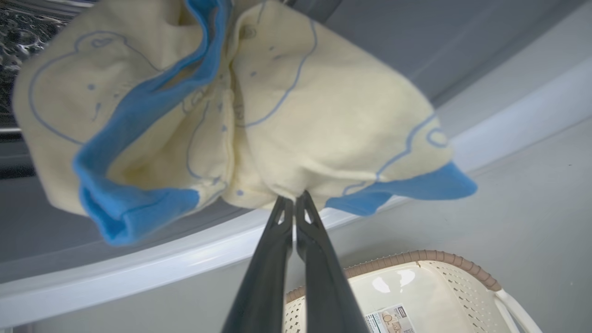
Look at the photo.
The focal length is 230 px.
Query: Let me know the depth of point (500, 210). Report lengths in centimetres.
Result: It's roughly 34.2 centimetres from the lens.
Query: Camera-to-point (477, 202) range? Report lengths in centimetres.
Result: 35.5 centimetres.
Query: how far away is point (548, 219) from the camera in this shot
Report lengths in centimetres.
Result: I'd say 31.9 centimetres.
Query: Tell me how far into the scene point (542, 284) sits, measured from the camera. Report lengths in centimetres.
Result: Approximately 30.4 centimetres.
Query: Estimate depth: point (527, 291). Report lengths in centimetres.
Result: About 30.9 centimetres.
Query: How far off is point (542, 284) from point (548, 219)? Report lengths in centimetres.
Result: Around 9.4 centimetres, point to point.
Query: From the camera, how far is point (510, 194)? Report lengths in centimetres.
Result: Somewhere near 34.2 centimetres.
